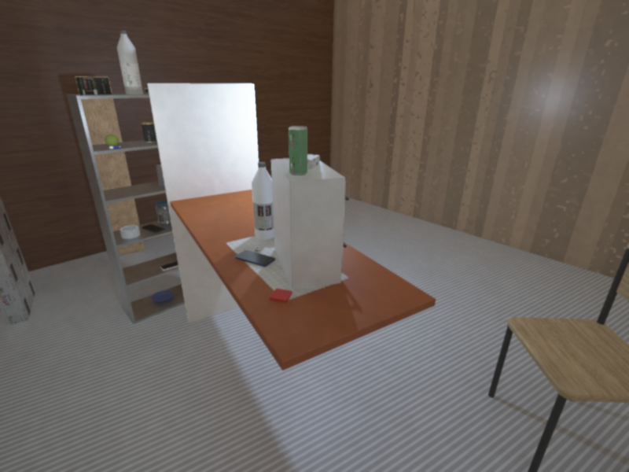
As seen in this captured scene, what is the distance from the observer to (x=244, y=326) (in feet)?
7.27

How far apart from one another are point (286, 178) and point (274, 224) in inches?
13.08

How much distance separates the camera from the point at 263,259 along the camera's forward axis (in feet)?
4.17

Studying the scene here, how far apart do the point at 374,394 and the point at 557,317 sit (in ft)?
4.83

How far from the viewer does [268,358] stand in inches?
77.09

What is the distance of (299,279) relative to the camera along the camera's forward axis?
3.575 ft

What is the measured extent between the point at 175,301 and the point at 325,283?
66.18 inches

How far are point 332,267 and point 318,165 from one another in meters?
0.34

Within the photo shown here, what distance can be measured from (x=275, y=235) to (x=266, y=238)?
155 mm

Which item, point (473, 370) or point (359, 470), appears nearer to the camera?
point (359, 470)

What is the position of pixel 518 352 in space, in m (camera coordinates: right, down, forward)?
(1.182, 0.676, 2.012)

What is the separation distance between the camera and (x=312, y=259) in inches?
42.32

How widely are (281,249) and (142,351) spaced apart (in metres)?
1.32

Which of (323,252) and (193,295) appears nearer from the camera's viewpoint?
(323,252)

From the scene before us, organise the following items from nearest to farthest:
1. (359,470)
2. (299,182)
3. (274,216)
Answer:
1. (299,182)
2. (274,216)
3. (359,470)

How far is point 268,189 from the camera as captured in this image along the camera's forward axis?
137.7 cm

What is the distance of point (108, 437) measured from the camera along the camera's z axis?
151.4 cm

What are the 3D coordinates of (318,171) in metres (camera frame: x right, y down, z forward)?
(0.011, -0.196, 1.062)

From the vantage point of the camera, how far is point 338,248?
1085 mm

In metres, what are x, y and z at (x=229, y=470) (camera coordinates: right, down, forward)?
(-0.342, 0.937, 1.391)

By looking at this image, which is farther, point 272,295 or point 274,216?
point 274,216

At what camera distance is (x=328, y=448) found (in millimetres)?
1478

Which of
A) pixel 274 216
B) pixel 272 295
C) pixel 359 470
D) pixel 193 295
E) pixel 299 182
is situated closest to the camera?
pixel 299 182
